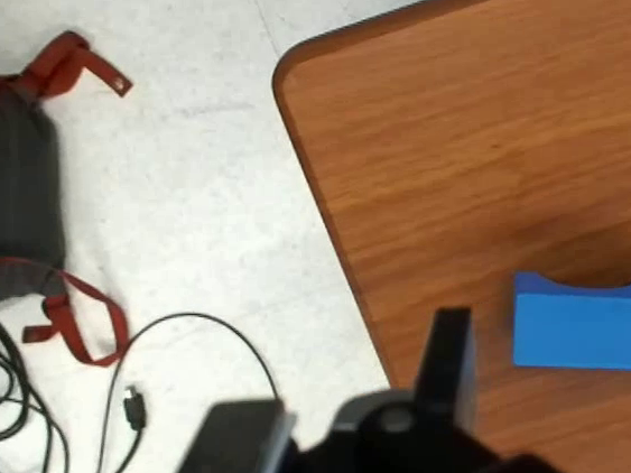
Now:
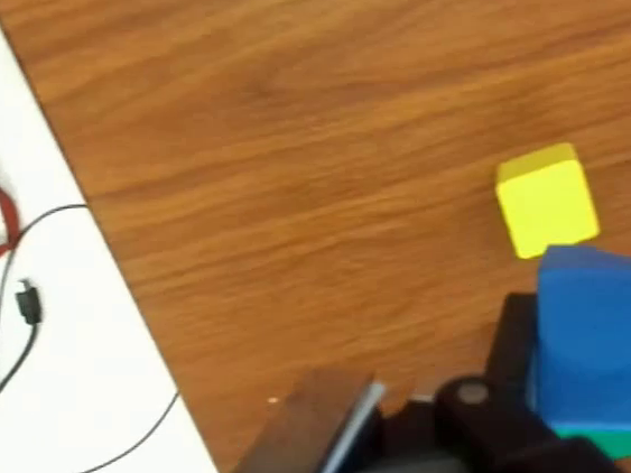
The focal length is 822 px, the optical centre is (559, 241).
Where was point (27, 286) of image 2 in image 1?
[133, 392]
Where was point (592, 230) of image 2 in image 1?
out of view
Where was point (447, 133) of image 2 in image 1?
out of view
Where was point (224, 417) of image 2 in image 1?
out of view
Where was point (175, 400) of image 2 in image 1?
out of view
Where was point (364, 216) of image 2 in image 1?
out of view
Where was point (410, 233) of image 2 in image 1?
out of view
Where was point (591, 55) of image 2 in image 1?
out of view
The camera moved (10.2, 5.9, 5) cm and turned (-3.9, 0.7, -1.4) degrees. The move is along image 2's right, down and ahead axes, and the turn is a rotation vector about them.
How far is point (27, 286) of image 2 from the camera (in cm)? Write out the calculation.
In image 1: (133, 392)
Lens distortion: small
Without the rotation = (133, 392) rotated by (3.9, -0.7, 1.4) degrees = (122, 325)
Shift in x = 122 − 27 = 95 px
Pixels from centre = 122 − 559 = -437 px
Depth = (focal length × move right − pixels from centre × move ahead) ÷ shift = (822 × 10.2 − (-437) × 5) ÷ 95 = (8384.4 − (-2185)) ÷ 95 = 10569.4 ÷ 95 = 111.3 cm
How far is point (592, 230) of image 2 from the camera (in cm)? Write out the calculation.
In image 1: out of view, so can't triangulate
Depth by eye ≈ 28.6 cm
